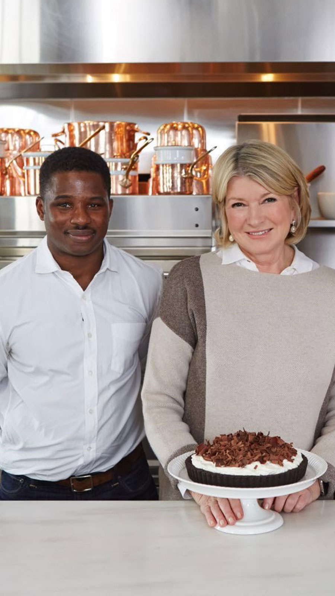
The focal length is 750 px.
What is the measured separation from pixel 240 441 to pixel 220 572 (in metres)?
0.24

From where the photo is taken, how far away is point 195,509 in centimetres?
126

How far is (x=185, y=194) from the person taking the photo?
2.66 meters

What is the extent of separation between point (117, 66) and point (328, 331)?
1.56 meters

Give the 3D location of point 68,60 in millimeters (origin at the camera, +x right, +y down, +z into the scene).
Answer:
(-346, -832, 2619)

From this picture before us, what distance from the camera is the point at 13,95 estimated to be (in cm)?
307

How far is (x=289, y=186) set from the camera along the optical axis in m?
1.51

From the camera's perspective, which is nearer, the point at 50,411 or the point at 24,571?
the point at 24,571

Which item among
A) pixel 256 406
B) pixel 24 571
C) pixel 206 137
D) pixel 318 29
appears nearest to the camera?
pixel 24 571

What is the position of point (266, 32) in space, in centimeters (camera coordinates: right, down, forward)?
(34, -91, 257)

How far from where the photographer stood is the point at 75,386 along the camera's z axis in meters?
1.60

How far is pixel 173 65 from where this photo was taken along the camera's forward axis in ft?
8.70

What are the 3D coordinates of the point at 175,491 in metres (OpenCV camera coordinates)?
(0.02, 0.38, 1.49)

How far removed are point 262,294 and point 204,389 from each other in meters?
0.23

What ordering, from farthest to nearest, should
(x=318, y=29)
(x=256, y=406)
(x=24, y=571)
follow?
1. (x=318, y=29)
2. (x=256, y=406)
3. (x=24, y=571)

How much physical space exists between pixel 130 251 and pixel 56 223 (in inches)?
42.0

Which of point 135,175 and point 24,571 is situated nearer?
point 24,571

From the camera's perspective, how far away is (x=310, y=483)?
1187 millimetres

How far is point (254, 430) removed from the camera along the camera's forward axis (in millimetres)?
1443

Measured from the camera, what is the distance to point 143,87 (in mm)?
2951

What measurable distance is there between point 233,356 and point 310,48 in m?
1.53

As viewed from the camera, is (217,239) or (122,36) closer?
(217,239)

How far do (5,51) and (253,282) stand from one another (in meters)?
1.58
